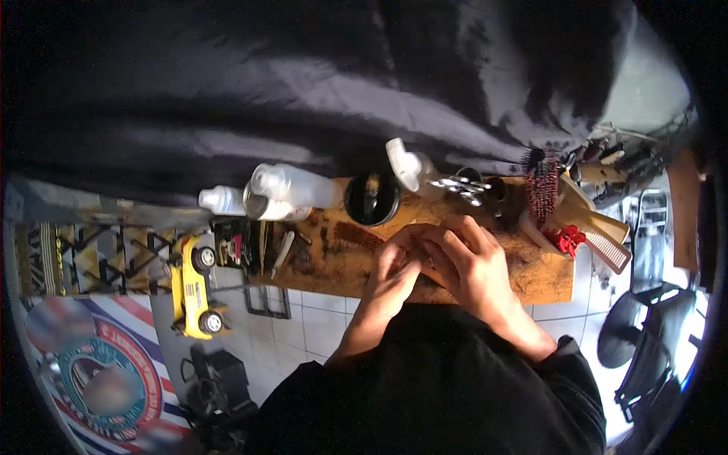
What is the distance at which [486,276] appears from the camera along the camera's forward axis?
204mm

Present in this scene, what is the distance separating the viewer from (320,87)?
173 mm

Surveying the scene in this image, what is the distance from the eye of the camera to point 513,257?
32.4 centimetres

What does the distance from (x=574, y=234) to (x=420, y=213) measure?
264mm

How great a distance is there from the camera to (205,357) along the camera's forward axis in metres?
2.098

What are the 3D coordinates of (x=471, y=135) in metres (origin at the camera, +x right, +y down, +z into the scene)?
(0.131, -0.115, 0.234)

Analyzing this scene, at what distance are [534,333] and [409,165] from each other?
0.275m

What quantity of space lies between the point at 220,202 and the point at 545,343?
65.9 cm

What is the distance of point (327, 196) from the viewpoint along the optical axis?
47.4cm

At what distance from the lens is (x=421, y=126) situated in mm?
222

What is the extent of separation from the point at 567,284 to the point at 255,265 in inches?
28.36

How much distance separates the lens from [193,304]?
1131mm

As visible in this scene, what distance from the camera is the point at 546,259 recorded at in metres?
0.297

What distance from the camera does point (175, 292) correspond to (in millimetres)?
1143

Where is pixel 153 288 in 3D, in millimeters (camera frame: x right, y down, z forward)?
(-2179, 585, 1677)

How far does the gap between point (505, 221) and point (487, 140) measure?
6.18 inches

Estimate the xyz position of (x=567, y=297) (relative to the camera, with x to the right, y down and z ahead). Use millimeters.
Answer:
(367, 112, 274)
